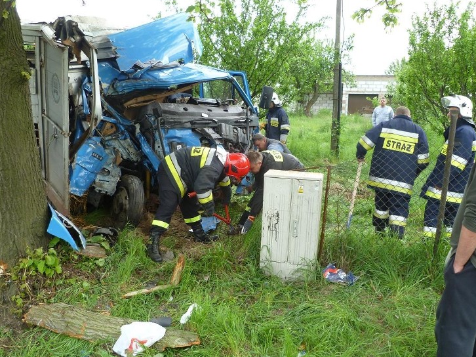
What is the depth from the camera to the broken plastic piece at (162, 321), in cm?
330.9
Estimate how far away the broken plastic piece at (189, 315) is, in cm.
330.5
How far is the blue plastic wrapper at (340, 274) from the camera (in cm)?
382.2
